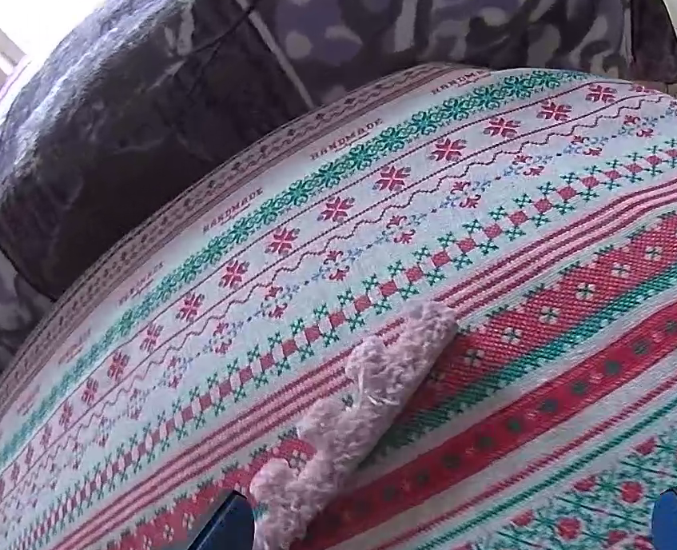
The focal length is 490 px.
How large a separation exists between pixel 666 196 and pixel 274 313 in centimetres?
17.1

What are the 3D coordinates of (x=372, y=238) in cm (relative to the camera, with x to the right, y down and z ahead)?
(1.5, -1.6, 21.4)

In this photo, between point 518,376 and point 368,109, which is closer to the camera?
point 518,376

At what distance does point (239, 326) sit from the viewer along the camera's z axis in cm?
22.1

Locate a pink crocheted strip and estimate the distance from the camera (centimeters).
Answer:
(360, 412), 16.1 centimeters

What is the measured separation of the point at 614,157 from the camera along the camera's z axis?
187 millimetres

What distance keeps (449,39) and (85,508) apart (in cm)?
35.8

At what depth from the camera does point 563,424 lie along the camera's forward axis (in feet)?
0.456

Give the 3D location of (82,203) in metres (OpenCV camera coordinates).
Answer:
(-0.194, -0.060, 0.334)

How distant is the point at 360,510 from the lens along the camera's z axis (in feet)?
0.519

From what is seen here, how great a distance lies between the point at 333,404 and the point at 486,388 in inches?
2.20

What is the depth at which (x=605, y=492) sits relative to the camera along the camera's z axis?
12.2 cm

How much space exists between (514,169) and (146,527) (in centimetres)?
23.0

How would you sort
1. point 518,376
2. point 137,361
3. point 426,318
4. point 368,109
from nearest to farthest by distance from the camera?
1. point 518,376
2. point 426,318
3. point 137,361
4. point 368,109

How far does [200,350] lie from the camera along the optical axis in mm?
225

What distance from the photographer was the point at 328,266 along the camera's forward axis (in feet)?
0.710

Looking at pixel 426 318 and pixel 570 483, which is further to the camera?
pixel 426 318

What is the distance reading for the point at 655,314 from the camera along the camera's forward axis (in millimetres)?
140
